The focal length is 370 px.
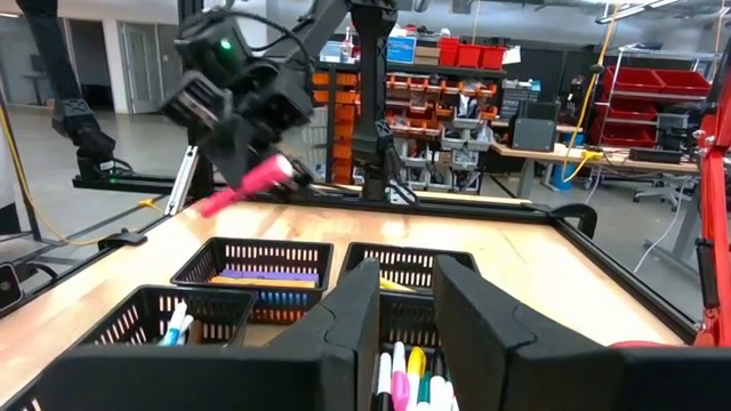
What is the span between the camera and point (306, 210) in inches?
28.94

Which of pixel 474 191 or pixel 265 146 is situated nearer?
pixel 265 146

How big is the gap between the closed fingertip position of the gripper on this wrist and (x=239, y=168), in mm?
297

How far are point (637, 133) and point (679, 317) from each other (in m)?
3.126

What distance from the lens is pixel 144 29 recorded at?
4.254 metres

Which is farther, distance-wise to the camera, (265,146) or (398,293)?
(265,146)

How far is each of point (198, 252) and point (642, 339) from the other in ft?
1.661

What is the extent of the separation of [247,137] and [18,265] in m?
0.275

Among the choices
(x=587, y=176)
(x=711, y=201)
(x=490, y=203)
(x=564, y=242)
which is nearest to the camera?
(x=711, y=201)

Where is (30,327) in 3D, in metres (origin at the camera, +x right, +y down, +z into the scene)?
(-0.329, 0.117, 0.359)

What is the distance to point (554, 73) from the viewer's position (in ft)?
12.120

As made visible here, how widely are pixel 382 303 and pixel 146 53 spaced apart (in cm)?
511.7

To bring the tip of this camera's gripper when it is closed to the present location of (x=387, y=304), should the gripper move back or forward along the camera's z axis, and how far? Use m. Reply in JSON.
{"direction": "forward", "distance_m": 0.249}

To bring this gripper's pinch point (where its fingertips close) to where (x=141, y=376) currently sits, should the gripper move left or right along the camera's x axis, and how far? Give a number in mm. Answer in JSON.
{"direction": "left", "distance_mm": 33}

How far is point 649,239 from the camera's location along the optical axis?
2.746 m

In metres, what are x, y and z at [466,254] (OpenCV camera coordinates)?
(0.128, 0.060, 0.479)

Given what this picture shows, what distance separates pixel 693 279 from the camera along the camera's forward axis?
2.223 metres

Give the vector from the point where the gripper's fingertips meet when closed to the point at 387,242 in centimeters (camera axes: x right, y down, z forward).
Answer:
(2.3, 4.0, 50.4)

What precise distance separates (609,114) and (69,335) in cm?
341.0

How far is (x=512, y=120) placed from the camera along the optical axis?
2103 millimetres

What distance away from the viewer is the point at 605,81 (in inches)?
116.99

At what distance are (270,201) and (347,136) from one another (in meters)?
1.762

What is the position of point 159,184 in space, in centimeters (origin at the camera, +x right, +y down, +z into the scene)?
(-43.4, -4.8, 77.1)

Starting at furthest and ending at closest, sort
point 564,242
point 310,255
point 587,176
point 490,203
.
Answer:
1. point 587,176
2. point 490,203
3. point 564,242
4. point 310,255

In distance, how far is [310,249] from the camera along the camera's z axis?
1.563ft

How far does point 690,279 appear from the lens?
87.43 inches

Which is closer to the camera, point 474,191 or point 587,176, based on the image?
point 474,191
